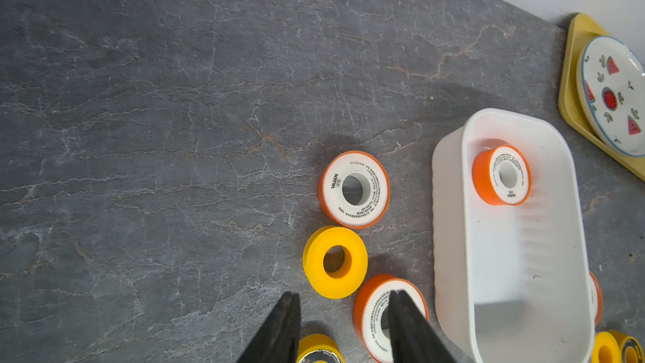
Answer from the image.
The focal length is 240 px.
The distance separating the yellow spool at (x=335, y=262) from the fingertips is 15.3 cm.
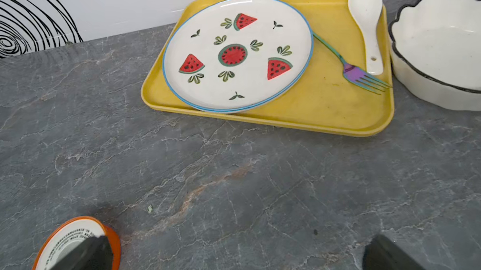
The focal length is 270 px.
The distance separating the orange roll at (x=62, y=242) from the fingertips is 23.8 cm.
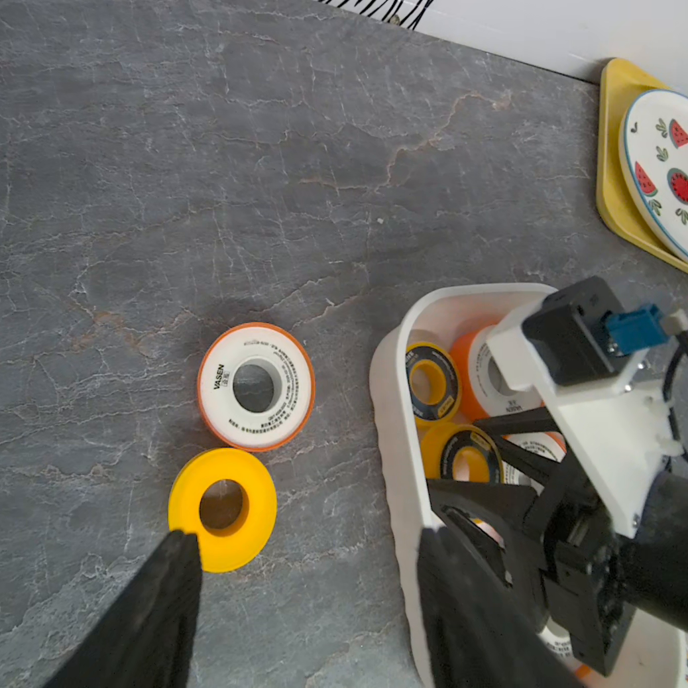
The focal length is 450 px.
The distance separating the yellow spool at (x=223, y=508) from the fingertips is 18.5 cm.
